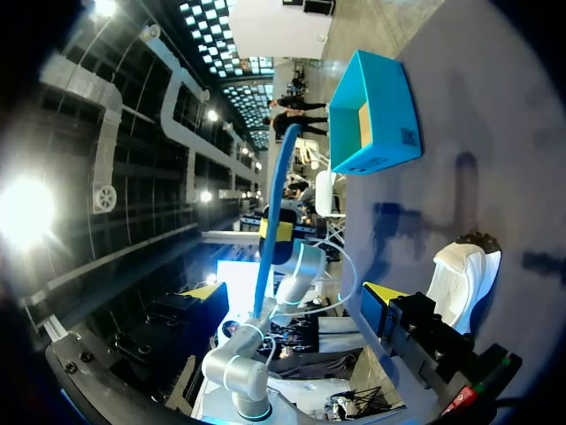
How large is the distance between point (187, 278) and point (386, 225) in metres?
6.803

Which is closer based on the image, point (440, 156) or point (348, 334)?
point (440, 156)

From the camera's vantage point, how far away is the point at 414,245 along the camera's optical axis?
0.392 meters

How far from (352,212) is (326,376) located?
297.8 cm

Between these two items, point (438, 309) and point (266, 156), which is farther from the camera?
point (266, 156)

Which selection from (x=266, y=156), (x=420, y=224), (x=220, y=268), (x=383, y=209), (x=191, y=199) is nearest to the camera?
(x=420, y=224)

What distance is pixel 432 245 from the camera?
32.5 cm

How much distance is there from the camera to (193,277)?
5.897 m

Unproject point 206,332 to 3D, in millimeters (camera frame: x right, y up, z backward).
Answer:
(-45, -58, -74)

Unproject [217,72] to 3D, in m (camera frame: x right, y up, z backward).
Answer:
(-3.043, 5.649, -5.097)

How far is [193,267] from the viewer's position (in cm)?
590.9

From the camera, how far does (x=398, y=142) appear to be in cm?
34.0

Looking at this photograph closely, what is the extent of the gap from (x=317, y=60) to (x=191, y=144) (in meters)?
5.060

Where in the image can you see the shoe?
(459, 275)

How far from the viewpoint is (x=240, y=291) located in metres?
1.862

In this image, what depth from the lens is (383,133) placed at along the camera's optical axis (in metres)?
0.335

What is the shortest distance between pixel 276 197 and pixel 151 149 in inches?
225.28

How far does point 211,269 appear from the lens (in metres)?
6.585
